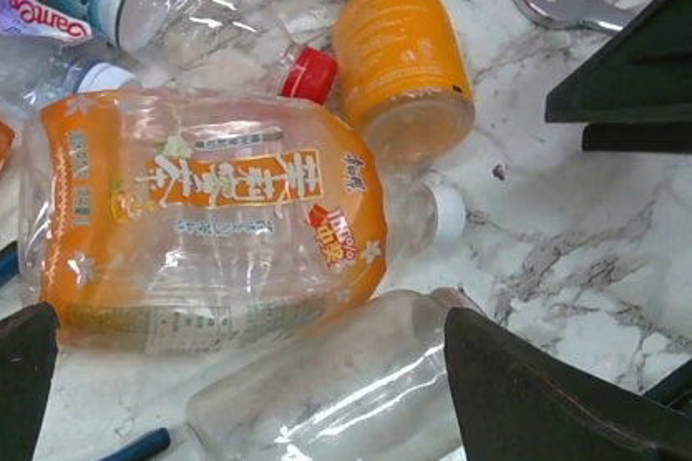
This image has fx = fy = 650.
Camera distance of the bottle at column 404, row 83? Give it in cm. Answer: 30.1 cm
side-to-side offset of the bottle at column 404, row 83 from fingertips
Give it in cm. Answer: right by 6.5 cm
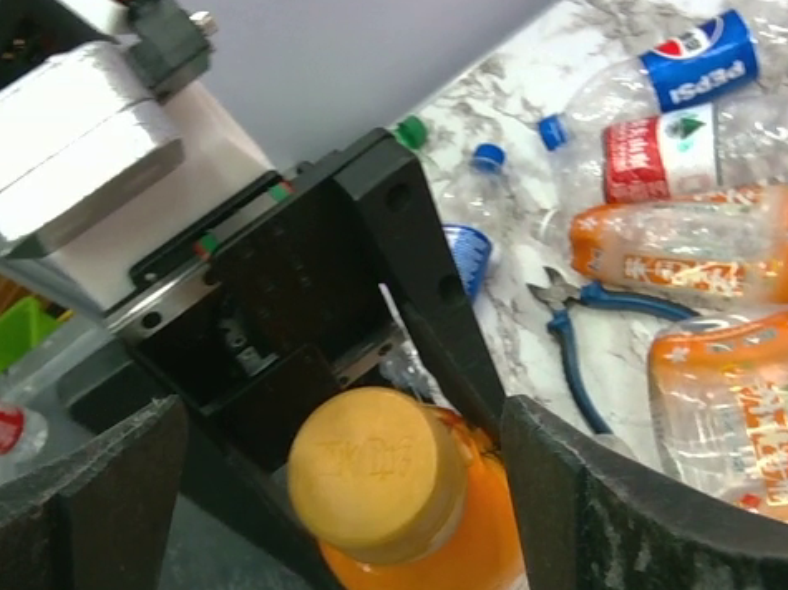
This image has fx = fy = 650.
Camera distance of the bottle at column 397, row 486? Give it in cm. Answer: 14.5 cm
side-to-side offset of the bottle at column 397, row 486 from fingertips
Give it in cm. Answer: right by 1.3 cm
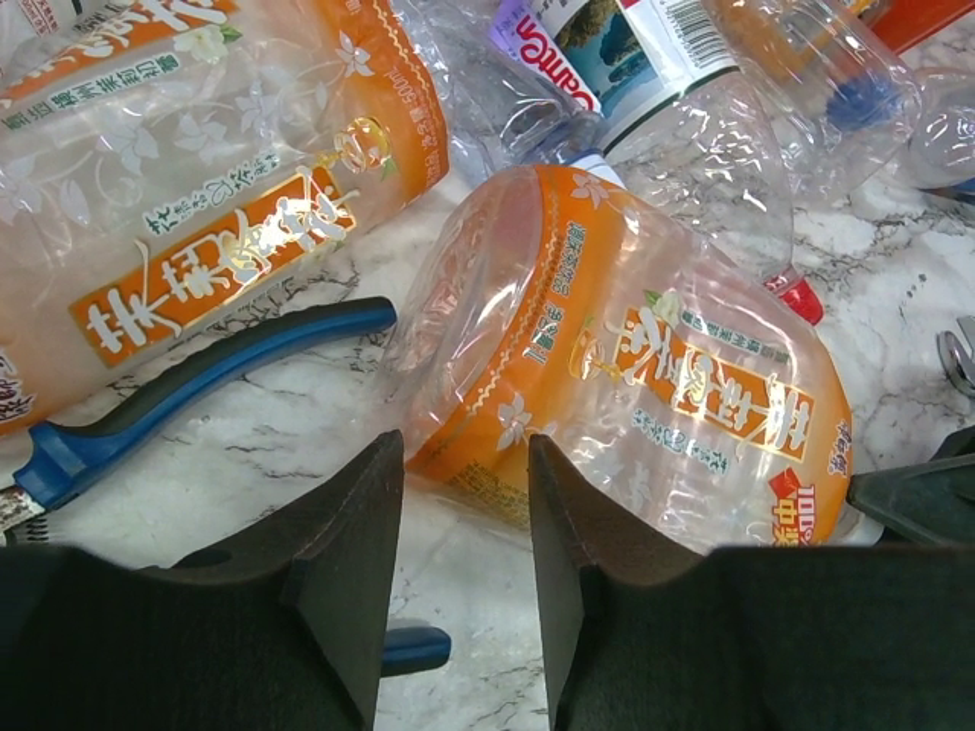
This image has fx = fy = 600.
Camera distance of the bottle at column 689, row 140? Give it in cm. Answer: 22.9 cm
side-to-side offset of the bottle at column 689, row 140 from fingertips
Give it in cm. Answer: right by 8.3 cm
